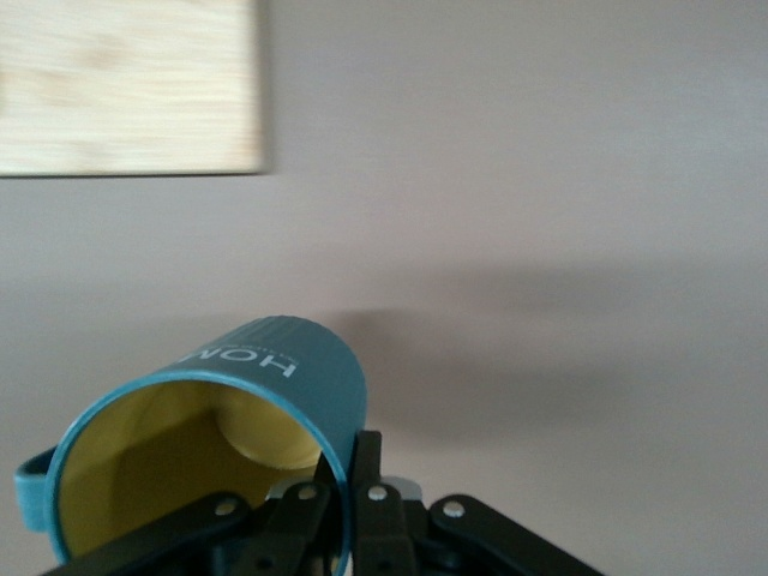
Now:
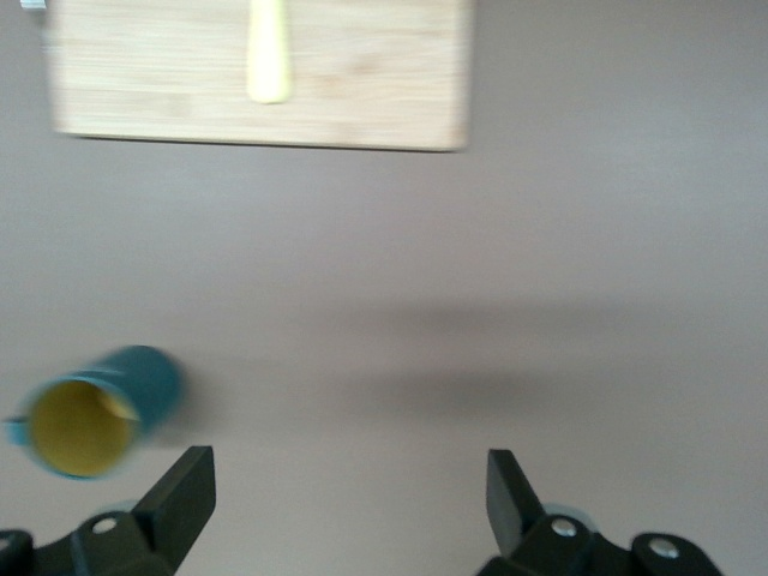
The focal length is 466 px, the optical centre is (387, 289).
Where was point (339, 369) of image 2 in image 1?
hidden
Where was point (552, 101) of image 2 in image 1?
[395, 90]
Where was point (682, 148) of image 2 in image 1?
[602, 151]
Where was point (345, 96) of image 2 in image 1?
[81, 102]
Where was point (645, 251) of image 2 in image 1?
[553, 306]
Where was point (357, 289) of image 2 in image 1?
[138, 370]
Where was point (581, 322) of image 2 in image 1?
[463, 409]
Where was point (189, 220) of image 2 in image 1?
out of view
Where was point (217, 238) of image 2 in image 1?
out of view
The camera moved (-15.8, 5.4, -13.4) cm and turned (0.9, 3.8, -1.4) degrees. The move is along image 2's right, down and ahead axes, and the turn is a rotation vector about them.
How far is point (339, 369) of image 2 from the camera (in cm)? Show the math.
Match in image 1: hidden, so can't triangulate
Estimated depth ~ 43.7 cm
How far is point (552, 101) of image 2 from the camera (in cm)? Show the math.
Match in image 1: (395, 90)
Lens distortion: small
With the camera's turn undone = (395, 90) rotated by (-0.9, -3.8, 1.4) degrees = (369, 98)
Shift in x = 369 - 552 = -183 px
Pixels from centre = 369 - 387 = -18 px
Depth = (focal length * move right - pixels from centre * move ahead) / shift = (466 * (-15.8) - (-18) * (-13.4)) / (-183) = (-7362.8 - 241.2) / (-183) = -7604 / (-183) = 41.6 cm
